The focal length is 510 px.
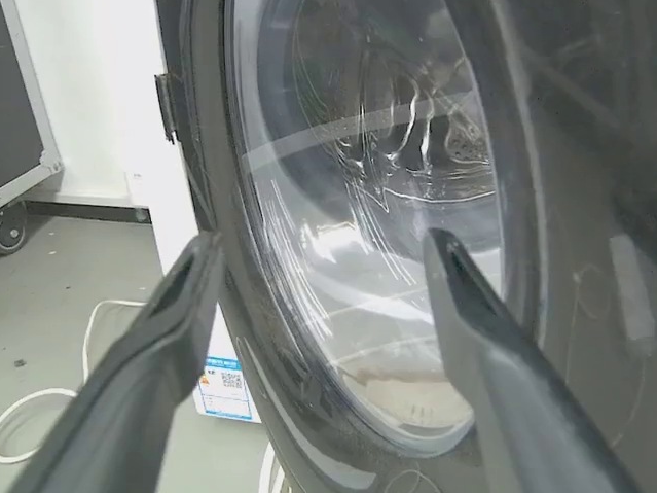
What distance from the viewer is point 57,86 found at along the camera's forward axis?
111.4 cm

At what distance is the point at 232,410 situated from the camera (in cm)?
68.0

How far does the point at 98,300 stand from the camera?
1.001 metres

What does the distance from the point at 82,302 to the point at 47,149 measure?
431mm

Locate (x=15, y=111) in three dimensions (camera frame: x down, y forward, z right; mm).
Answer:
(-296, 1078, -689)

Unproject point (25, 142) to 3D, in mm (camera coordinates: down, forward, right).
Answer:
(-236, 1121, -691)

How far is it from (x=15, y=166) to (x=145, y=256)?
35.3 cm

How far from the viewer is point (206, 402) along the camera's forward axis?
2.243ft

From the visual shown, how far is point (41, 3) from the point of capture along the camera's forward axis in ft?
3.333

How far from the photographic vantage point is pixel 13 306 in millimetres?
1000

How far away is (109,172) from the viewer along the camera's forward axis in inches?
47.60

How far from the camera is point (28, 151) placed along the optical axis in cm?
113.1

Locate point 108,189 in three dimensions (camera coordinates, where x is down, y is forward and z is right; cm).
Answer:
(-14.0, 123.6, -54.8)

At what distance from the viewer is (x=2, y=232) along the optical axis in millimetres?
1153
